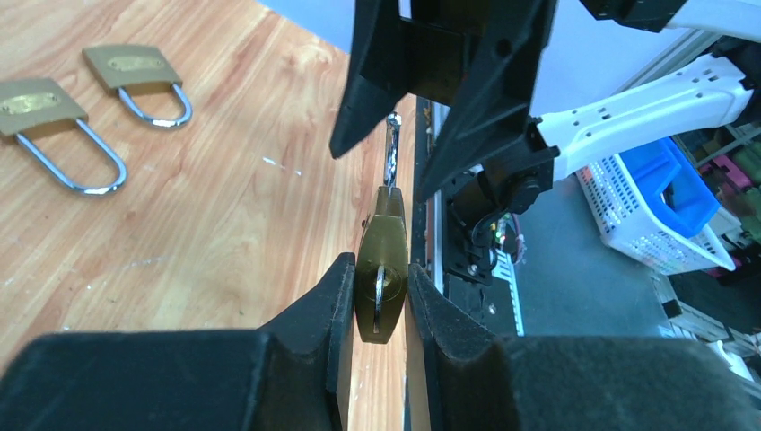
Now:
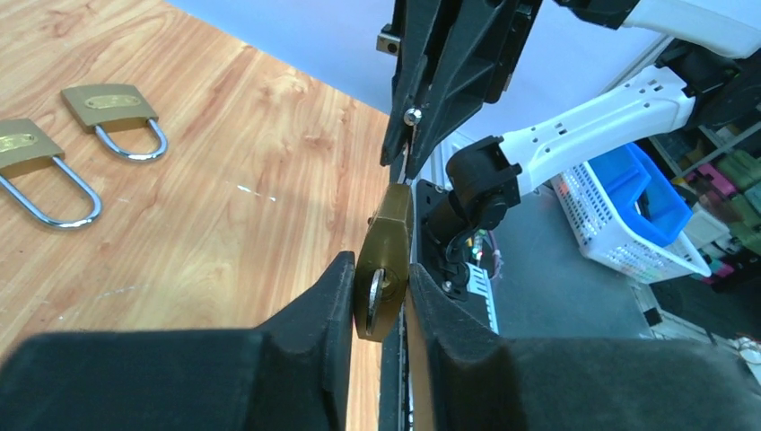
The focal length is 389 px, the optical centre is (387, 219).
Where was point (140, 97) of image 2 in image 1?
[163, 60]
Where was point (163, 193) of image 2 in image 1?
[188, 162]
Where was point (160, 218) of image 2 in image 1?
[185, 188]
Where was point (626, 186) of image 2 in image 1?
[654, 174]
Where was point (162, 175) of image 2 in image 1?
[187, 143]
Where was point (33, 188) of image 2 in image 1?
[57, 151]
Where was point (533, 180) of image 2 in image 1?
[570, 164]
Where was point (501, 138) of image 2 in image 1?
[539, 119]
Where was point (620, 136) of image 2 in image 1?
[669, 125]
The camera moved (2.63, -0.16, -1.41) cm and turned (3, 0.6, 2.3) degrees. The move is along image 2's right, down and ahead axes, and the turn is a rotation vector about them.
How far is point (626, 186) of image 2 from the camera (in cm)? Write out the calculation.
In image 1: (654, 174)
Lens distortion: small
With the camera's turn undone = (654, 174) rotated by (-3, -0.6, -2.3) degrees = (645, 184)
Shift in x = 645 - 626 = 19 px
Pixels from centre = 645 - 387 = 258 px
Depth = (focal length * move right - pixels from centre * move ahead) / shift = (389 * 2.63 - 258 * (-1.41)) / 19 = (1023.07 - (-363.78)) / 19 = 1386.85 / 19 = 73.0 cm
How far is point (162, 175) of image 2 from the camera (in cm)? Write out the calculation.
In image 1: (187, 143)
Lens distortion: small
With the camera's turn undone = (187, 143) rotated by (-3, -0.6, -2.3) degrees = (181, 172)
Shift in x = 181 - 162 = 19 px
Pixels from centre = 181 - 387 = -206 px
Depth = (focal length * move right - pixels from centre * move ahead) / shift = (389 * 2.63 - (-206) * (-1.41)) / 19 = (1023.07 - 290.46) / 19 = 732.61 / 19 = 38.6 cm
